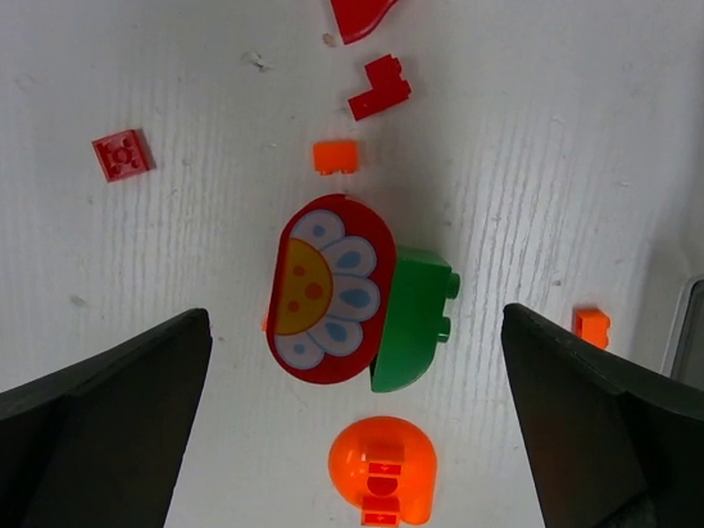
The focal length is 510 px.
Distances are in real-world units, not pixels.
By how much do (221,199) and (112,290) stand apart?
2.36 inches

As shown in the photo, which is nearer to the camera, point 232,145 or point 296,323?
point 296,323

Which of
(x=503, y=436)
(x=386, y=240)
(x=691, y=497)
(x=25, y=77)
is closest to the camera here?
(x=691, y=497)

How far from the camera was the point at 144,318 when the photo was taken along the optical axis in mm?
211

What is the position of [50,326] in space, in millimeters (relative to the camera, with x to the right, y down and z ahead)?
(-125, 26, 214)

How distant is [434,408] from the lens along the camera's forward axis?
21.5cm

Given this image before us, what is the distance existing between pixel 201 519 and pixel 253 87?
0.19 m

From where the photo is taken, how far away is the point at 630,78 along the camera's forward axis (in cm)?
17.6

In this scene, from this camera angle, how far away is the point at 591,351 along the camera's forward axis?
10.2cm

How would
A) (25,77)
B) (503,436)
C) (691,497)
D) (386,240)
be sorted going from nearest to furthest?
(691,497) → (386,240) → (25,77) → (503,436)

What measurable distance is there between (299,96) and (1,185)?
12.1 cm

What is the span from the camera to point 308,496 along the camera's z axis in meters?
0.23

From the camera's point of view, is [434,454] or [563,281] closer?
[563,281]

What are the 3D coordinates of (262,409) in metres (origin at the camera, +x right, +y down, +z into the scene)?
(-0.038, 0.062, 0.219)

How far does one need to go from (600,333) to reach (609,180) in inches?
2.37

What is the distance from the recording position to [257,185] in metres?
0.19

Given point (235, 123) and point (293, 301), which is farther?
point (235, 123)

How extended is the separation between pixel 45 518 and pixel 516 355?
10.7 centimetres

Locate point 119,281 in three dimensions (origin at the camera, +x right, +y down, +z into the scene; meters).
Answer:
(-0.093, 0.007, 0.207)

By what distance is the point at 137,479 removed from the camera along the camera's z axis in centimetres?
10.6

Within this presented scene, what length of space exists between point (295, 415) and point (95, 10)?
0.569 ft

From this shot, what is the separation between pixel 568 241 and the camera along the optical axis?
0.633ft

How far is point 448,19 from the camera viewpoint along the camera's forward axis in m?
0.17
